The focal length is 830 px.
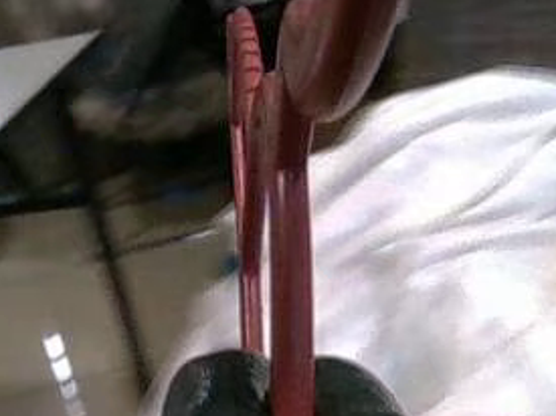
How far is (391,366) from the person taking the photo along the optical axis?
0.846ft

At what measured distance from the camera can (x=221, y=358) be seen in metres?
0.082

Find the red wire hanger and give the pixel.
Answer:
[296,134]

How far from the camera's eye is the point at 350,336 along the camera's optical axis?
0.279 metres

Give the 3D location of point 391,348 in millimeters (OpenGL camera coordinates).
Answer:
(35, -44, -262)

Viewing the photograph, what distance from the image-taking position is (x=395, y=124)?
14.16 inches

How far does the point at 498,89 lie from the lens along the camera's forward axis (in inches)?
14.64

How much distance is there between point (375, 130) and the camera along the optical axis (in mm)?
365

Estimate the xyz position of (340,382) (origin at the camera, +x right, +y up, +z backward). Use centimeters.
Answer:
(0.6, -1.7, -7.8)

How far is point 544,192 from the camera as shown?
31.7 cm

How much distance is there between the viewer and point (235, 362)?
81 millimetres
